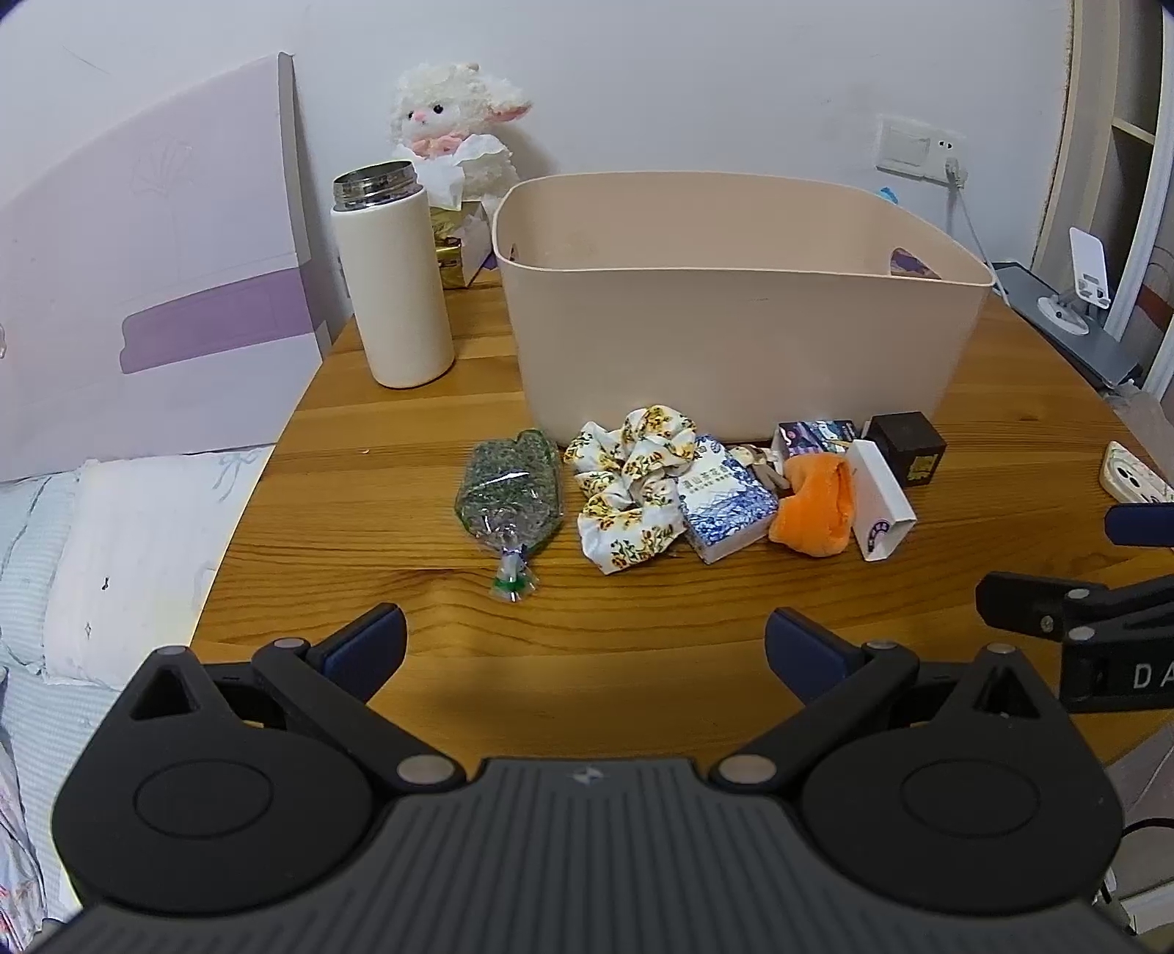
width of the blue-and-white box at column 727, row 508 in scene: 4.7 cm
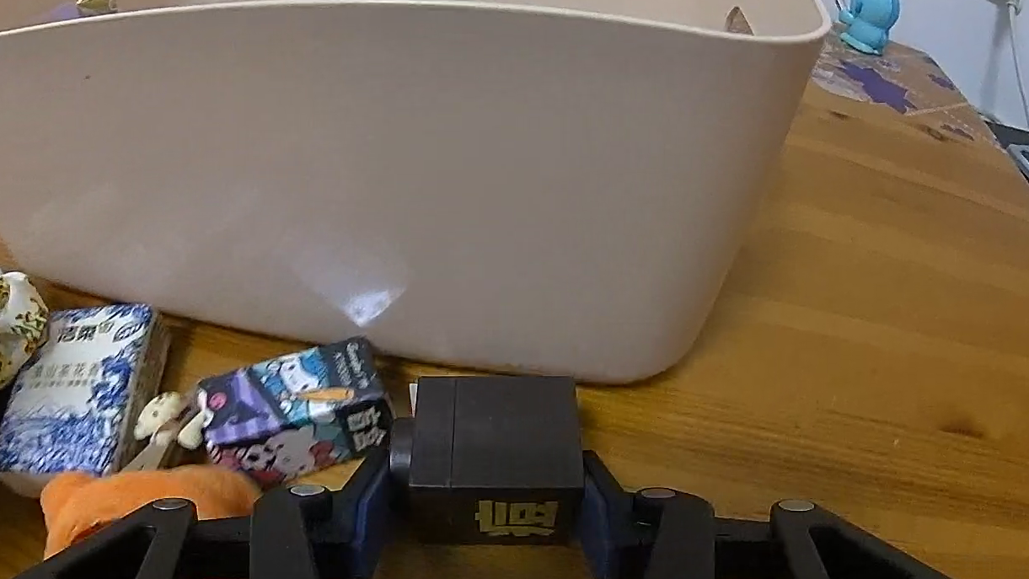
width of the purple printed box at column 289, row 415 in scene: 3.2 cm
